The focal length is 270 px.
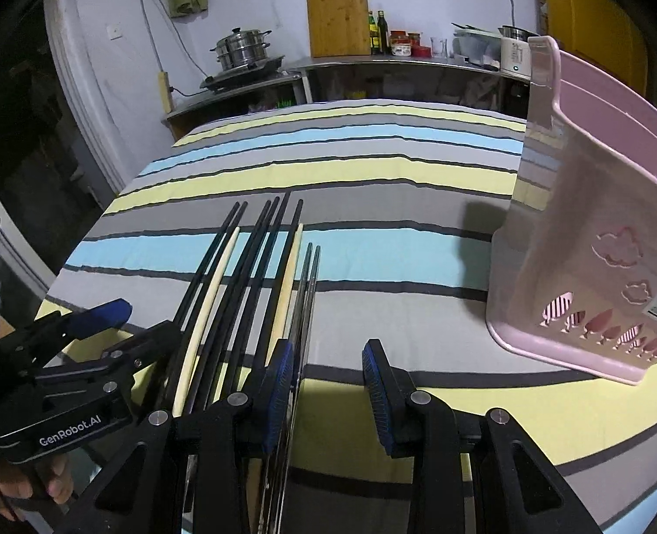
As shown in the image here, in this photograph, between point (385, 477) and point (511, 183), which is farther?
point (511, 183)

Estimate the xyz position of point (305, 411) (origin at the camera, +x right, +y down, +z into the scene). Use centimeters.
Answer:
(-1.1, 6.6, 11.1)

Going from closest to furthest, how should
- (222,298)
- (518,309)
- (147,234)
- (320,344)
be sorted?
(518,309) < (320,344) < (222,298) < (147,234)

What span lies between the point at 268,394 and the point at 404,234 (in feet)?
0.44

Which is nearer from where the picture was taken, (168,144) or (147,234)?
(147,234)

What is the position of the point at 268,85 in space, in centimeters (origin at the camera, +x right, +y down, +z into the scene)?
(-24.3, -75.7, 90.8)

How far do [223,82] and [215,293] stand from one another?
3.942ft

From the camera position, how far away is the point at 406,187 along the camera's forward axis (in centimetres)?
20.7

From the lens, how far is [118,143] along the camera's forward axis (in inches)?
32.32

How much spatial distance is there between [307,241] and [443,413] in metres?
0.14

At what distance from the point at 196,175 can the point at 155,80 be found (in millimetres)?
1179

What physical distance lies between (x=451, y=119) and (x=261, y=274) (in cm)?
34.7

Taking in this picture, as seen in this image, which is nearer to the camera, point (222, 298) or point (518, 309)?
point (518, 309)

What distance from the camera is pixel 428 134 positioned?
0.28 meters

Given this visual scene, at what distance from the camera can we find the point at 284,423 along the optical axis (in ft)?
0.34

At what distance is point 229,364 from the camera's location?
0.13 meters

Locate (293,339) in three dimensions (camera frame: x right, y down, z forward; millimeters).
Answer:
(-18, 37, 135)

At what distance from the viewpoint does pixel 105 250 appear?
236 millimetres

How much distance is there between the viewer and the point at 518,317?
0.10 m

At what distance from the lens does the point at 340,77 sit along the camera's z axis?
1102mm

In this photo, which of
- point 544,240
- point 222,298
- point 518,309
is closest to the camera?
point 544,240

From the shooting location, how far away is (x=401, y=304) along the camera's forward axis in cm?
13.9

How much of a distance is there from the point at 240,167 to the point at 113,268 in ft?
0.59
